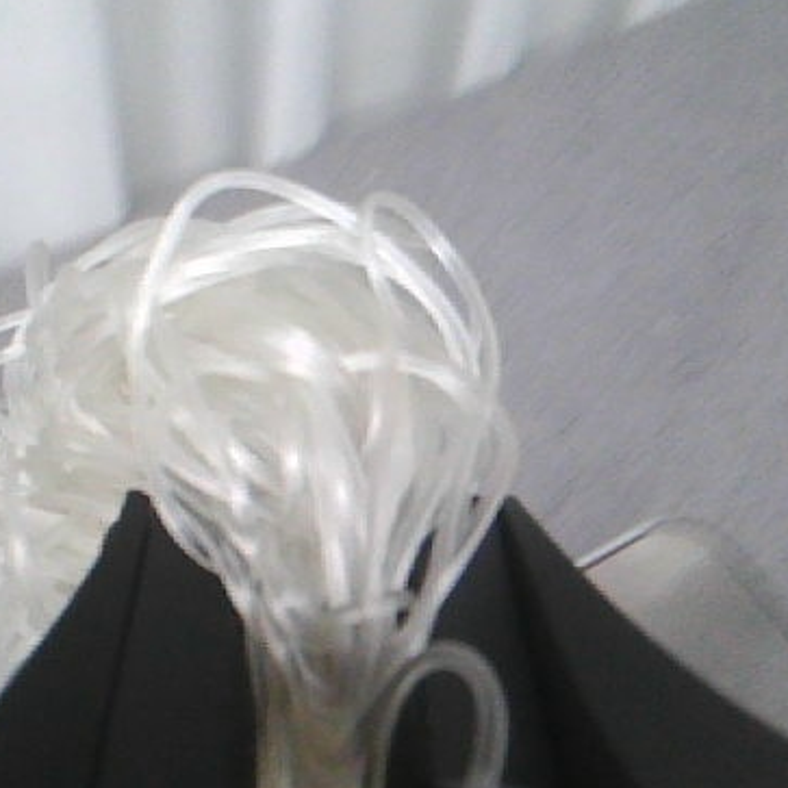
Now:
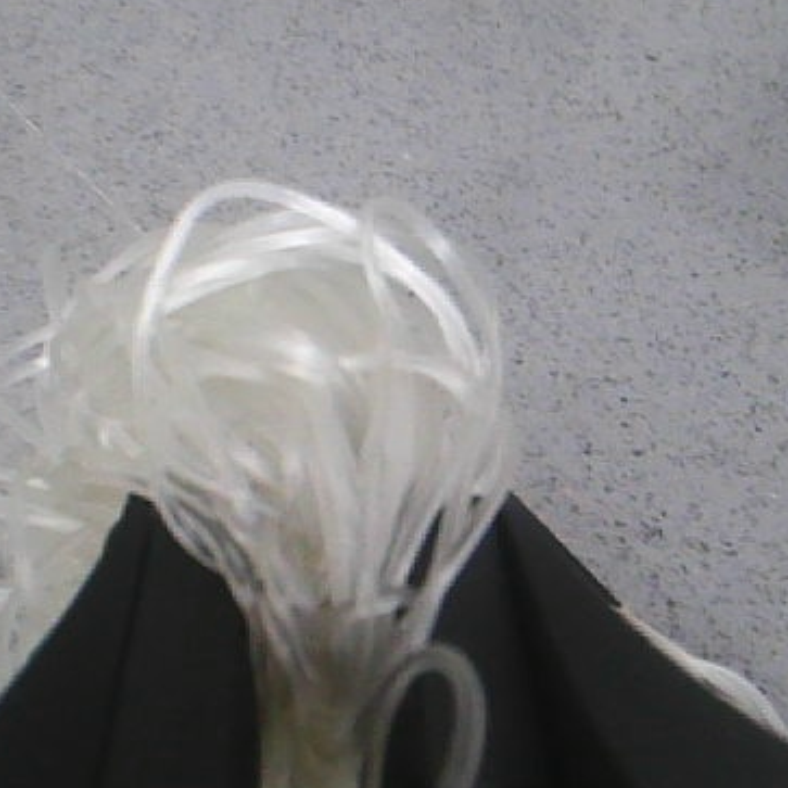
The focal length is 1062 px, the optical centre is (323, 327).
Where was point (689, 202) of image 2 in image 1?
out of view
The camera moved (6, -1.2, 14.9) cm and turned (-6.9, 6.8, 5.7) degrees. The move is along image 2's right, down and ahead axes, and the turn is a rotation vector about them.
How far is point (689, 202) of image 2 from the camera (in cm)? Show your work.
In image 1: out of view, so can't triangulate
Depth ≈ 35.8 cm
